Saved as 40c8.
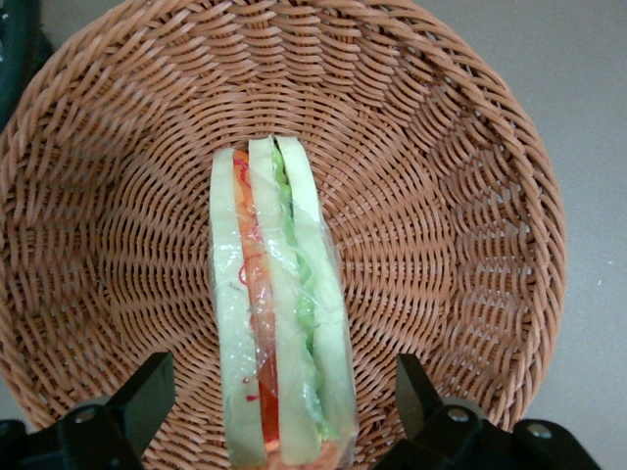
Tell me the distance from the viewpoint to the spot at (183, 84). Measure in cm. 20.9 cm
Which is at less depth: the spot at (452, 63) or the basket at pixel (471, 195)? The spot at (452, 63)
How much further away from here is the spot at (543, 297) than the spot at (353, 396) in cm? 4.3 cm
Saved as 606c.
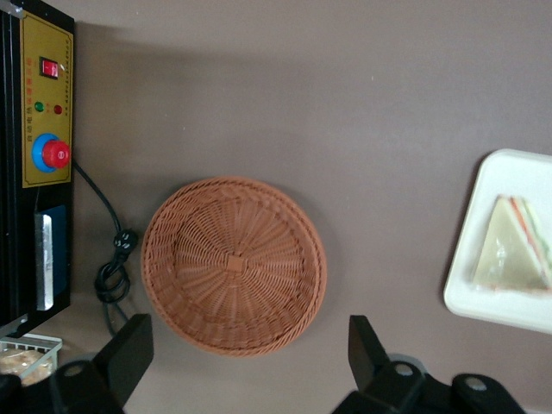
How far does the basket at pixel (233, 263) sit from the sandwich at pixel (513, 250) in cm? 44.3 cm
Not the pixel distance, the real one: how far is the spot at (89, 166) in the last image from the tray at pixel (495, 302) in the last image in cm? 70.8 cm
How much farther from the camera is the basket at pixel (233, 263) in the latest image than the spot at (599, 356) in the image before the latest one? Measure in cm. 30.7 cm
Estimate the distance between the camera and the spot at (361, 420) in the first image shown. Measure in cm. 23.6 cm
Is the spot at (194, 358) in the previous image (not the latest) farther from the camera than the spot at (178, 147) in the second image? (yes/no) No
